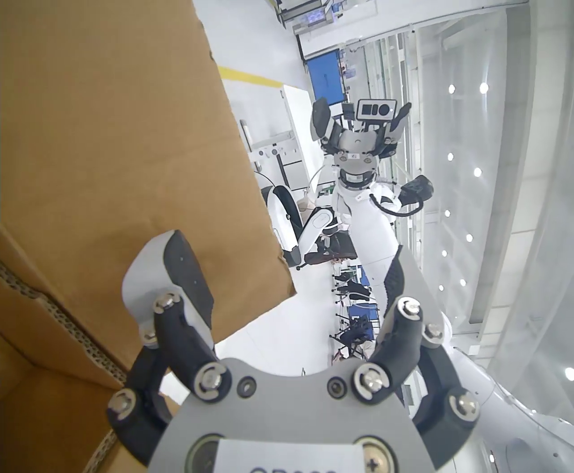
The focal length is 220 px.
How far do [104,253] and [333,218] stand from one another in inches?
68.60

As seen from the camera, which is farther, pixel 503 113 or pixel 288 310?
pixel 503 113

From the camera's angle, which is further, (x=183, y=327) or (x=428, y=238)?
(x=428, y=238)

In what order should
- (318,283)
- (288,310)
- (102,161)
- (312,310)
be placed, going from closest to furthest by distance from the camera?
(102,161), (288,310), (312,310), (318,283)

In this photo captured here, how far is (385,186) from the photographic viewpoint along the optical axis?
40.3 centimetres

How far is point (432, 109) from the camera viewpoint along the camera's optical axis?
5.799 metres

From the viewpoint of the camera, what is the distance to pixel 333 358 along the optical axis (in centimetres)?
427.8

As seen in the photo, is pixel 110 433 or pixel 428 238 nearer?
pixel 110 433

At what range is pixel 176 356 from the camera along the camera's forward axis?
0.221 feet

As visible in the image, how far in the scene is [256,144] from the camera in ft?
7.057

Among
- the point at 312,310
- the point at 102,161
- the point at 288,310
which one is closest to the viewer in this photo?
the point at 102,161

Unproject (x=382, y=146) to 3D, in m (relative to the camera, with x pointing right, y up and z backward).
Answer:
(0.132, 0.133, -0.312)

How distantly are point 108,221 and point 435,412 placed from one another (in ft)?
0.527

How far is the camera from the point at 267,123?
2643mm

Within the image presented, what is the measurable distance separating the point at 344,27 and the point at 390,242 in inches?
266.38

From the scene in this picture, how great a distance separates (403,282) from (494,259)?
8.349 m

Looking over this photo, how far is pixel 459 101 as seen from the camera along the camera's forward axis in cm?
540.1

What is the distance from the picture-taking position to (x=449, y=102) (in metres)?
5.537

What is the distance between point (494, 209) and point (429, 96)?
366.4 centimetres

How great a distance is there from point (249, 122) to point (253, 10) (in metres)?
1.956

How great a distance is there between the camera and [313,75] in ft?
18.599

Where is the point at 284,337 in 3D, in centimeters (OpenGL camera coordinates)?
(-9.6, -114.1, -241.3)

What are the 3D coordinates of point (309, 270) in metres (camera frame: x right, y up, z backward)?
(0.288, -0.577, -3.690)
